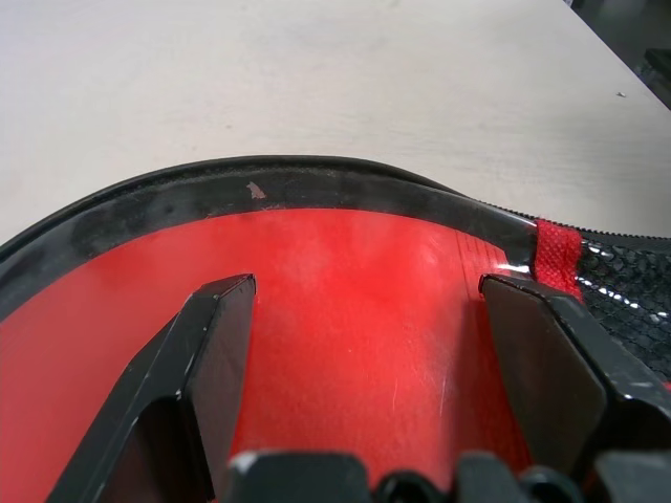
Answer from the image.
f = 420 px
Query: Is the surface at 388,433 less than 60 mm from the camera?
Result: no
Query: I need the actual distance from the surface at 577,179 to the surface at 653,180, not the on-screen one. Answer in mm.
Result: About 29 mm, straight-line.
Query: Camera distance of the surface at 256,281 (mm)?
Result: It's about 116 mm away.
Query: Is the surface at 633,362 nearer the camera than the surface at 3,254, or is it the reverse?
Result: The surface at 633,362, it seems.
Query: Which is closer to where the photo was taken from, the surface at 383,307 or the surface at 653,180?
Result: The surface at 383,307 is in front.
Query: Distance from camera to the surface at 577,179: does it exceed 400 mm?
Result: no
Query: Estimate how far the surface at 633,362 lies from the surface at 383,307 in the physical scene. Answer in mm.
Result: They're about 59 mm apart.
